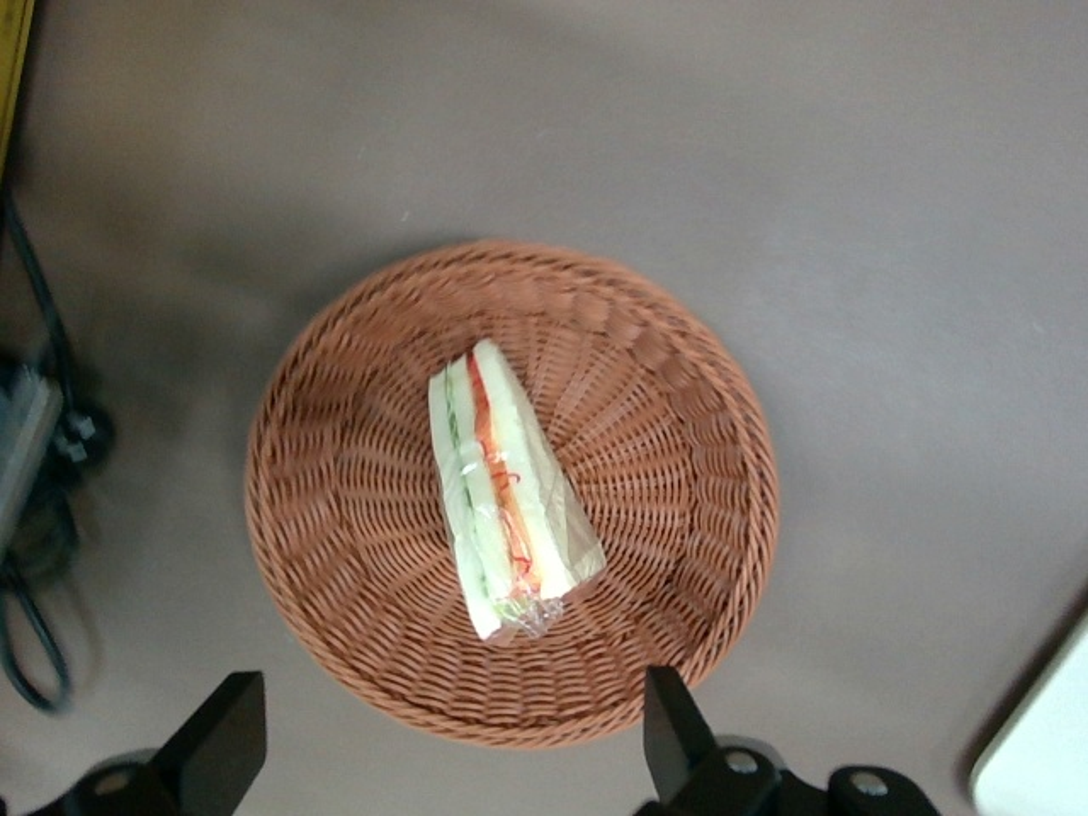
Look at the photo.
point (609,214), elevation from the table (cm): 0.0
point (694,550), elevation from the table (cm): 1.8
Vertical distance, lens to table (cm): 39.2
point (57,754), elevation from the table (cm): 0.0
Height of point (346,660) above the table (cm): 4.7
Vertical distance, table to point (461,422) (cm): 6.0
